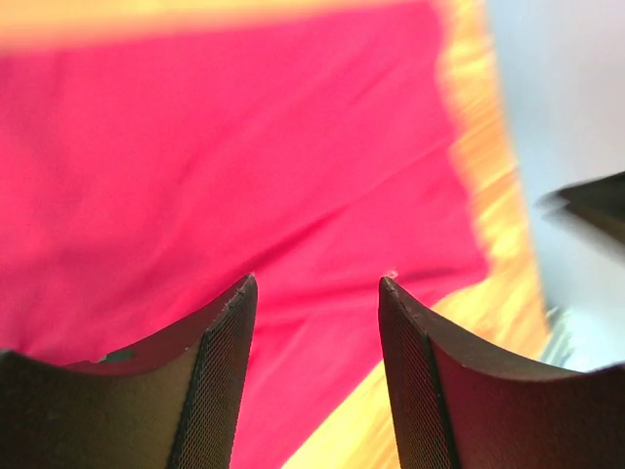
Tell me how far into the scene point <417, 152> sits, measured from the camera. In centimetres, please. -> 33.7 cm.
Tell me how far into the scene point <77, 290> sits, measured from the camera. In centimetres, please. -> 16.9 cm.
Tell me how far into the scene point <36, 65> sits, measured from the camera. In centimetres, please. -> 16.1 cm.
Tell me how far into the scene point <14, 115> sits, measured from the camera. In centimetres, please. -> 15.6 cm.
Tell me how far into the scene point <569, 87> sits, measured from the camera. In centimetres, please. -> 42.1 cm.
Tell me how far into the scene point <365, 254> sits, measured from the camera. In centimetres, please. -> 29.4 cm.
